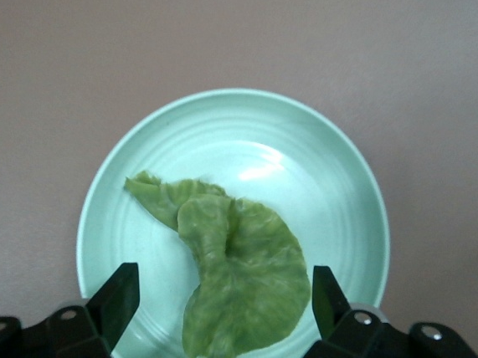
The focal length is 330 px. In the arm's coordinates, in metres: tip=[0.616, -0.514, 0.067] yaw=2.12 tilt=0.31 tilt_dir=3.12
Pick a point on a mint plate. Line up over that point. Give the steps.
Mint plate: pixel (344, 182)
Going straight down, the gripper lands at: (223, 278)
Gap right in the image ≈ 0.095 m
Gap up in the image ≈ 0.057 m
Image right, in the arm's axes = (cos(yaw), sin(yaw)) = (cos(2.12), sin(2.12)) = (-0.522, 0.853)
Image up, in the arm's axes = (-sin(yaw), cos(yaw)) = (-0.853, -0.522)
Move = gap right × image right + gap up × image up = 0.095 × (-0.522, 0.853) + 0.057 × (-0.853, -0.522) = (-0.098, 0.051) m
Target = tip + move = (0.616, -0.514) + (-0.098, 0.051) = (0.518, -0.463) m
Length of the move = √((-0.098)² + 0.051²) = 0.110 m
Lined up before moving (within 0.02 m)? 0.110 ≥ 0.02, so no
